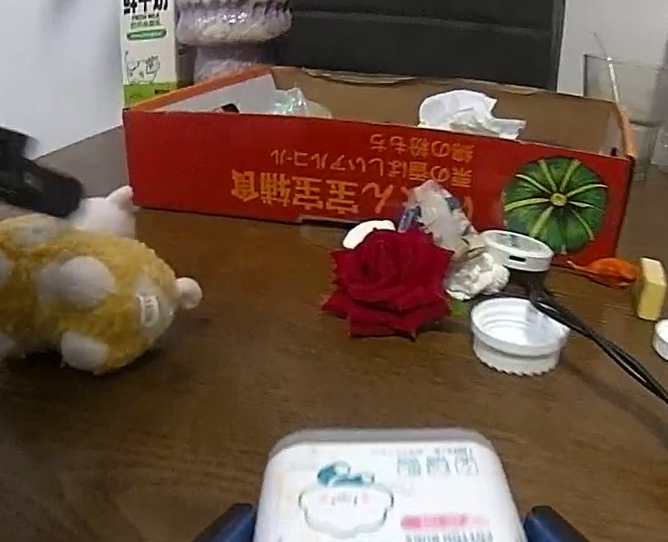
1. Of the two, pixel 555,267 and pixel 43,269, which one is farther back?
pixel 555,267
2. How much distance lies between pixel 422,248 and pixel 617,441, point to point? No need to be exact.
around 12 centimetres
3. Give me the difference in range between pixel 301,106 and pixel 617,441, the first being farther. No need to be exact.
around 29 centimetres
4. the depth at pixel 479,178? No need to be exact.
around 35 centimetres
